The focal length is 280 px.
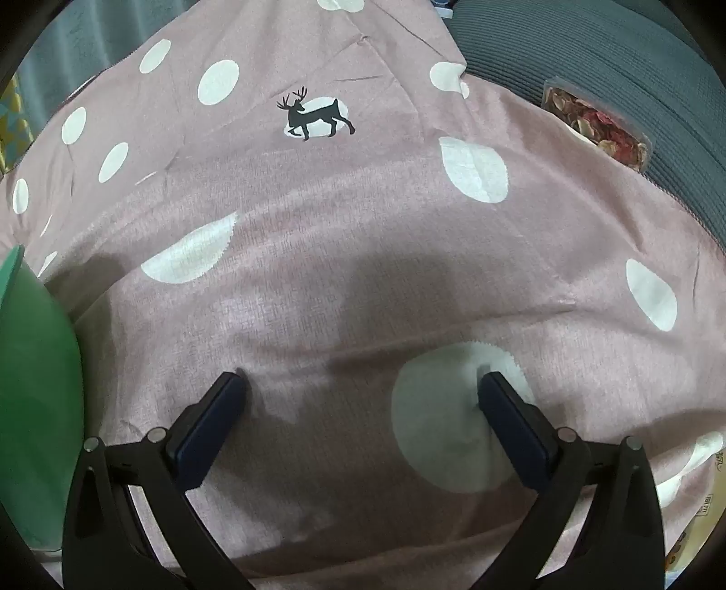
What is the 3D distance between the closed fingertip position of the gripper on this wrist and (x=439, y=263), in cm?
6.4

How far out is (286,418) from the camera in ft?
0.336

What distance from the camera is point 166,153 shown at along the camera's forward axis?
0.229m

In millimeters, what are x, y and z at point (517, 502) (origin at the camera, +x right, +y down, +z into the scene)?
(66, 89, 82)

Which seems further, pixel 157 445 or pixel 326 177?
pixel 326 177

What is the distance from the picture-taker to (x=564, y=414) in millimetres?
94

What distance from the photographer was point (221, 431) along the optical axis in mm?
82

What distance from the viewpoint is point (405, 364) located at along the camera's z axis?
0.112 m

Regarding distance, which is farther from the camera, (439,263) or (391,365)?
(439,263)

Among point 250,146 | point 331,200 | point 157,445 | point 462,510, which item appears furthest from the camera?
point 250,146

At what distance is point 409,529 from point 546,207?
0.692 feet

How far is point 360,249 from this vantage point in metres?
0.133

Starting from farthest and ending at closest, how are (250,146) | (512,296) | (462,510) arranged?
1. (250,146)
2. (512,296)
3. (462,510)

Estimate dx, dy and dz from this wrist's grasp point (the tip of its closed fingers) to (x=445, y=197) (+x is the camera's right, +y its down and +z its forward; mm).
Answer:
(44, -92, 16)

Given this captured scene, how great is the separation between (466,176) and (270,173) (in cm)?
14.2

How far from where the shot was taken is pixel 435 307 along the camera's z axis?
125mm

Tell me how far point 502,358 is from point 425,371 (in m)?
0.037

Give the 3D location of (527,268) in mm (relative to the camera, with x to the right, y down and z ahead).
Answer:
(91, -16, 137)

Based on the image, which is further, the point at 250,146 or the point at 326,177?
the point at 250,146

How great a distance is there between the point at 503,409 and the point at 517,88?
0.981ft

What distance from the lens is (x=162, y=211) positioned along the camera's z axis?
16.4 centimetres

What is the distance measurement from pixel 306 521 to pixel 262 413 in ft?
0.164

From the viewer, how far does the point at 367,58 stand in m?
0.195

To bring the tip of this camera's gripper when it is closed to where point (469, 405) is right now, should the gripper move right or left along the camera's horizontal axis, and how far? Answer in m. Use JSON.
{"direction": "right", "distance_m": 0.042}

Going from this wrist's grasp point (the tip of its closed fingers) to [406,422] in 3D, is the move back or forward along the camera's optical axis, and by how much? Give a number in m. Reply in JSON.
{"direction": "back", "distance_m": 0.028}

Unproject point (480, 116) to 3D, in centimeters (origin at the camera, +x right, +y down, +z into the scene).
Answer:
(11.4, -17.8, 21.6)

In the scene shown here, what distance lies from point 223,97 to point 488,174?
0.951 ft
